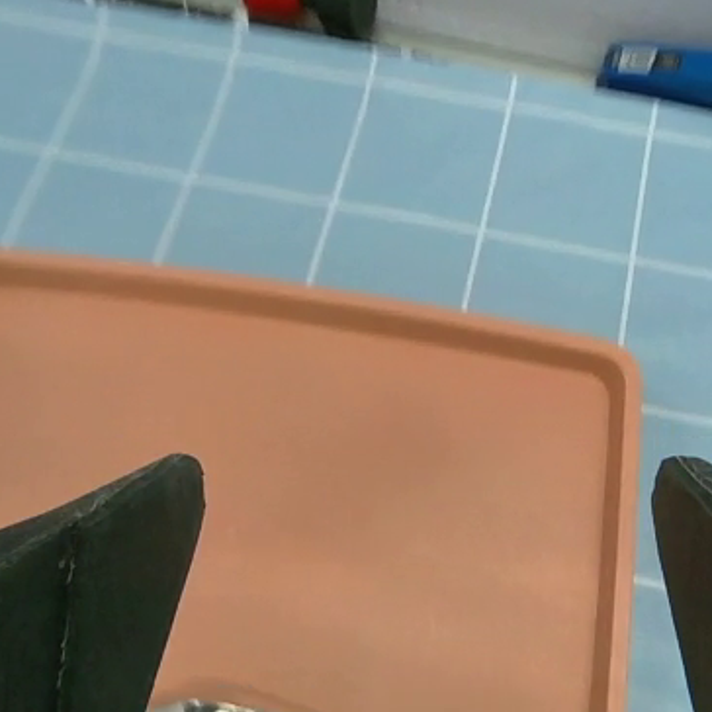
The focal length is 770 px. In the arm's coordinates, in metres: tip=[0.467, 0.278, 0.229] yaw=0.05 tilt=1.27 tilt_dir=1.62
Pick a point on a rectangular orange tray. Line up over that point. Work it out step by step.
Rectangular orange tray: pixel (413, 572)
Where the gripper would land: (446, 595)
Offset right in the picture ≈ -0.015 m
Offset up in the picture ≈ 0.010 m
Picture right, in the arm's axes = (cos(yaw), sin(yaw)) = (cos(0.05), sin(0.05)) = (0.999, 0.050)
Picture up, in the arm's axes = (-sin(yaw), cos(yaw)) = (-0.050, 0.999)
Move = offset right × picture right + offset up × picture up = -0.015 × (0.999, 0.050) + 0.010 × (-0.050, 0.999) = (-0.015, 0.009) m
Goal = tip + move = (0.467, 0.278) + (-0.015, 0.009) = (0.452, 0.287) m
Length of the move = √((-0.015)² + 0.009²) = 0.017 m
Lined up before moving (within 0.02 m)? 0.017 < 0.02, so yes
